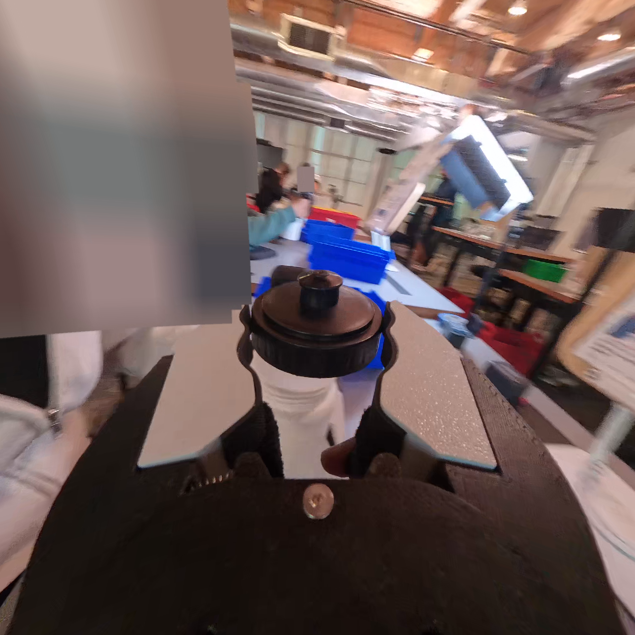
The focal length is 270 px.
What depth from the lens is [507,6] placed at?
3.18 metres

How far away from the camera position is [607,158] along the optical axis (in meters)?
4.07

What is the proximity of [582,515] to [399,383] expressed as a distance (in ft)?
0.14

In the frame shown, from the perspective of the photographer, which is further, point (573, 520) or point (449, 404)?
point (449, 404)

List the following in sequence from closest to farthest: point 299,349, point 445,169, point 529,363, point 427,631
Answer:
point 427,631
point 299,349
point 445,169
point 529,363

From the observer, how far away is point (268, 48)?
12.013 ft

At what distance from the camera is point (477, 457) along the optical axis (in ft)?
0.20

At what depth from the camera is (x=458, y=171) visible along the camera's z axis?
914 millimetres

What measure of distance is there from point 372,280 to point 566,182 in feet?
19.11

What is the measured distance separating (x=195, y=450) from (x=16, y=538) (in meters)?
0.32

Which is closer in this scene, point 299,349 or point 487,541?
point 487,541

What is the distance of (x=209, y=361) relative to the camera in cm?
8.7

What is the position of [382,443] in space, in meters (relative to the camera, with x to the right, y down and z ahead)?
(0.018, 0.034, 0.072)

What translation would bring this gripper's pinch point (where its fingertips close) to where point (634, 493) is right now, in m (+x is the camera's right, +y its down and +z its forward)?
(0.451, 0.259, 0.234)

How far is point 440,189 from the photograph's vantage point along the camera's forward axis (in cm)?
417.5

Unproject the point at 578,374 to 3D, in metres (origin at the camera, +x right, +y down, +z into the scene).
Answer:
(0.357, 0.078, 0.364)

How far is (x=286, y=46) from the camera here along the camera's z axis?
11.538 feet

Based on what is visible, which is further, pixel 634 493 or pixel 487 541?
pixel 634 493

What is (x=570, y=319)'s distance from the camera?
129.4 centimetres

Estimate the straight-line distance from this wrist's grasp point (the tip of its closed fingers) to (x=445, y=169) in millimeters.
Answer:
1044

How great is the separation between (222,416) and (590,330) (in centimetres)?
50.4

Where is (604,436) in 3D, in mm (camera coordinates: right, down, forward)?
(393, 164, 366)

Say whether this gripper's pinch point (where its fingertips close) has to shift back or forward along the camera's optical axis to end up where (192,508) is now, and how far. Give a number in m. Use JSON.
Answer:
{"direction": "back", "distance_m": 0.096}

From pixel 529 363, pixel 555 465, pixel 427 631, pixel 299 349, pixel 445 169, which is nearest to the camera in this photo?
pixel 427 631

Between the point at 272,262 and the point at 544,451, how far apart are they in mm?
970

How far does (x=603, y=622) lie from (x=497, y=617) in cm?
1.9

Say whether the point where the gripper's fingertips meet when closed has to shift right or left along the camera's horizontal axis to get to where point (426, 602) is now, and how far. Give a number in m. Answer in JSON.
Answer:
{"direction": "right", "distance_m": 0.018}
